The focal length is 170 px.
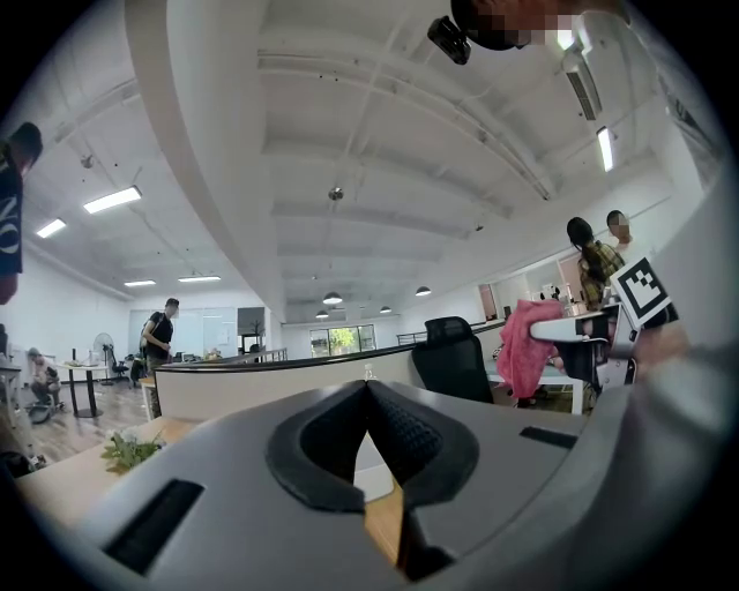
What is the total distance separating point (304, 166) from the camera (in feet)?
7.283

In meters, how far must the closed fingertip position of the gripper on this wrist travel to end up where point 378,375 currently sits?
0.867

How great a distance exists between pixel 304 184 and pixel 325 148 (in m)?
0.752

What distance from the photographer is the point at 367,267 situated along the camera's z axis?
555.2cm

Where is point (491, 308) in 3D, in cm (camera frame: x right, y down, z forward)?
(441.8, 43.4, 537.6)

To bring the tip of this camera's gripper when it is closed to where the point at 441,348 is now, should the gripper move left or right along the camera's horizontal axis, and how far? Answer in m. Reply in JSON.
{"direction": "right", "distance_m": 0.446}

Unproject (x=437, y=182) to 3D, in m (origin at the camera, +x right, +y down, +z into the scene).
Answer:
(1.285, -2.066, 2.705)

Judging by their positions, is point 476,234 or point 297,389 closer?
point 297,389

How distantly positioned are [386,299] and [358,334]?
1686 mm

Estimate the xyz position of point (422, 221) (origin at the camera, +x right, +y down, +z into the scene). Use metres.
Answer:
(1.405, -1.905, 4.069)

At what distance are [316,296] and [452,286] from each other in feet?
15.807

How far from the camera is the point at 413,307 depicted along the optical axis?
6.435 meters

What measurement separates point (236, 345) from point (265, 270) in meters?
2.677

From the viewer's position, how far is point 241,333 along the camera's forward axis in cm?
412.5

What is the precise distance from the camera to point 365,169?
2.377 m

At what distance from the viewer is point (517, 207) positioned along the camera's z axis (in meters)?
3.420

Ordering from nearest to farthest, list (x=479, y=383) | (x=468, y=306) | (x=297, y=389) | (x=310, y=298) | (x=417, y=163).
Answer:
(x=297, y=389) < (x=479, y=383) < (x=417, y=163) < (x=468, y=306) < (x=310, y=298)

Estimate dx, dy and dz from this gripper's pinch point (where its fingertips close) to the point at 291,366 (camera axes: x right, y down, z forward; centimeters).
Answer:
(-37.1, 28.8, 66.7)

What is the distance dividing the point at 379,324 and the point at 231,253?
17.645 feet

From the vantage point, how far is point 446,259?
560.3 centimetres

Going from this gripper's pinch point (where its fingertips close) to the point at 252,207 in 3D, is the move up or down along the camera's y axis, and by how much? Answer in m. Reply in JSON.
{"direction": "up", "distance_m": 1.196}

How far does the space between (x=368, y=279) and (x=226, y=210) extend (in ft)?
17.450

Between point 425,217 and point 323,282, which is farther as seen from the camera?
point 323,282

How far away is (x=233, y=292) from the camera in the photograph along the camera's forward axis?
4.304m

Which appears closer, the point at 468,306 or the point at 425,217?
the point at 425,217

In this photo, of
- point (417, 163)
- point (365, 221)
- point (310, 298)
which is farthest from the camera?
point (310, 298)

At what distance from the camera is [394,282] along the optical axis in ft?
22.208
